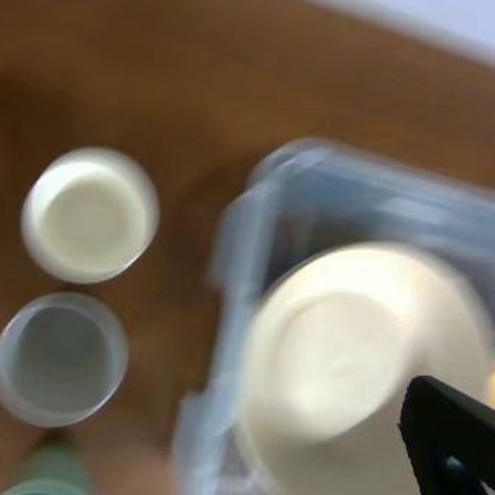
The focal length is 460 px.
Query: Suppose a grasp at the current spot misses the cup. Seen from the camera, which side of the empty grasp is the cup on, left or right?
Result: left
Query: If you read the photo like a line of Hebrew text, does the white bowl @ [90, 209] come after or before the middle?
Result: after
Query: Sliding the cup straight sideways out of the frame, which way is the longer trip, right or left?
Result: right
